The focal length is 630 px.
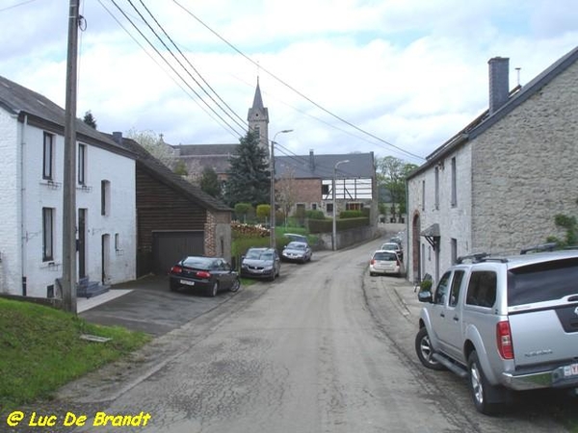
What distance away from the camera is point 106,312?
16.6m

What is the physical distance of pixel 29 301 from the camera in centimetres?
1469

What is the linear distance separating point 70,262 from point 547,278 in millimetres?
9538

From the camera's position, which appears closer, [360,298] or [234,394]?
[234,394]

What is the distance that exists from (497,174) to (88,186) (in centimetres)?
1406

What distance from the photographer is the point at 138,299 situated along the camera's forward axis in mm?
19891

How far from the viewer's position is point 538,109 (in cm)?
1772

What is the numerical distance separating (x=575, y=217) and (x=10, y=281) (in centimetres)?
1570

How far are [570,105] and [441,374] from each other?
1095cm

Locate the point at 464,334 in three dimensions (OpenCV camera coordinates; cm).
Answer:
(219, 147, 787)

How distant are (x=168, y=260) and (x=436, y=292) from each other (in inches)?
891

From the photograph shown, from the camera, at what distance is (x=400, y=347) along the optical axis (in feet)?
43.2

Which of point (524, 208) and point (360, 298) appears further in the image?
point (360, 298)

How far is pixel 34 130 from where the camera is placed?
18.3 meters

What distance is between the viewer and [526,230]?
17719 millimetres

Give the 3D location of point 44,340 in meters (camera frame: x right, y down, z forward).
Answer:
(-4.00, 2.03, 10.35)

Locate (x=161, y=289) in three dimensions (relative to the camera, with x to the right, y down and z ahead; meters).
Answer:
(-4.79, 2.73, 23.72)

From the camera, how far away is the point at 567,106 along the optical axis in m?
17.6

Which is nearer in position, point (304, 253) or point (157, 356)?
point (157, 356)

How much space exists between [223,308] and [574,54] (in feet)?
43.3

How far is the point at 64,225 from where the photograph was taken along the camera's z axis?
520 inches

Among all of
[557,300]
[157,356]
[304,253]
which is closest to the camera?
[557,300]

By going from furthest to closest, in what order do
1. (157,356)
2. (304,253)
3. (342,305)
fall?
(304,253) > (342,305) > (157,356)
